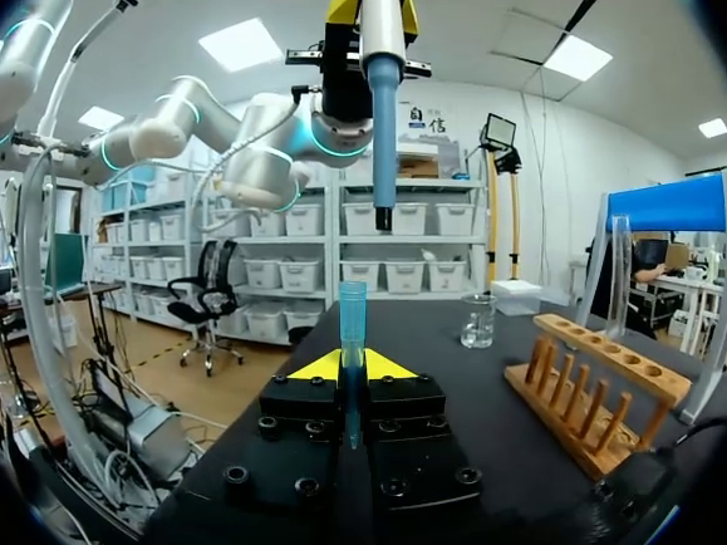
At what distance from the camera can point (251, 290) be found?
6.651ft

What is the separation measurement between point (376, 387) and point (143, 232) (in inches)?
124.67

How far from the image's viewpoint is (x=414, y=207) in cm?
183.5

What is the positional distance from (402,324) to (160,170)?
3621mm

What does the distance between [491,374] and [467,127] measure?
2.58 meters

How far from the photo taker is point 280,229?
6.547 ft

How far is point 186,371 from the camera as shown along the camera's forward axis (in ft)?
5.04

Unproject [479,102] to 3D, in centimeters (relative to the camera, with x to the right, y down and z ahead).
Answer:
(122.1, -173.1, 213.9)

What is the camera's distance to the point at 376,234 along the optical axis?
1.91m

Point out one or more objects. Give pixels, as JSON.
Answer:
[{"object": "pipette", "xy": [383, 127]}, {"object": "rack", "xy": [594, 383]}, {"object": "beaker", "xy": [477, 320]}, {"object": "glass test tube", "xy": [622, 278]}]

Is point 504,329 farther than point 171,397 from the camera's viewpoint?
No

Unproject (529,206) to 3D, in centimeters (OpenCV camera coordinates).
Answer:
(164.9, -62.3, 219.7)

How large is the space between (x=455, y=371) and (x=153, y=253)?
11.177 feet

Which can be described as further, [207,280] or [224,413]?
[207,280]

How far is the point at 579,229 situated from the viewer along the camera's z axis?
215.9 centimetres

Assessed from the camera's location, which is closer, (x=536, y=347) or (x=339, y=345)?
(x=536, y=347)

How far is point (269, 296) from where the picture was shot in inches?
93.43

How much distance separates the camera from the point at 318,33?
57.78 inches
